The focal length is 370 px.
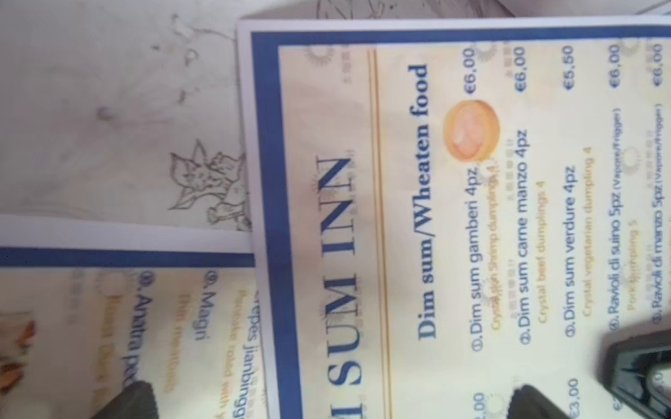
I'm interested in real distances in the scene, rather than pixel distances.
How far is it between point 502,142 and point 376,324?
7.1cm

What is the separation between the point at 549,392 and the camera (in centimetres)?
13.8

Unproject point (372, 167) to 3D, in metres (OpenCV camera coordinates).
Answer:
(0.012, -0.013, 0.120)

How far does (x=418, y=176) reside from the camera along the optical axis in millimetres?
122

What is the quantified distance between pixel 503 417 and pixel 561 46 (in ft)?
0.399

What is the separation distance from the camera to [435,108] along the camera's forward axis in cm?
12.0

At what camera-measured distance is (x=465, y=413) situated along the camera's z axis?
0.135 m

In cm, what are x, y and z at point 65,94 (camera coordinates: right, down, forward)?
(-6.2, -2.5, 8.5)

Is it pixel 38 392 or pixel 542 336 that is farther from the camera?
pixel 542 336

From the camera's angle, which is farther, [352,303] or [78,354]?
[352,303]

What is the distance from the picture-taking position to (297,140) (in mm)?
116

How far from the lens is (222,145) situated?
0.110m

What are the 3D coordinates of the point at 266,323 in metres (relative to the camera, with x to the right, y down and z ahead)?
(-0.022, 0.035, 0.123)

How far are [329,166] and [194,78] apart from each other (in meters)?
0.046

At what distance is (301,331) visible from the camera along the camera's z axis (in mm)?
125

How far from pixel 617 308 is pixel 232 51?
0.520 feet

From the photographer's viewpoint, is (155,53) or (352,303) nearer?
(155,53)

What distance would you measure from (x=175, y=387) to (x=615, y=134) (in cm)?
16.2

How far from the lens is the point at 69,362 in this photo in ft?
0.298

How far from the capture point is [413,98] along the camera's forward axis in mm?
118
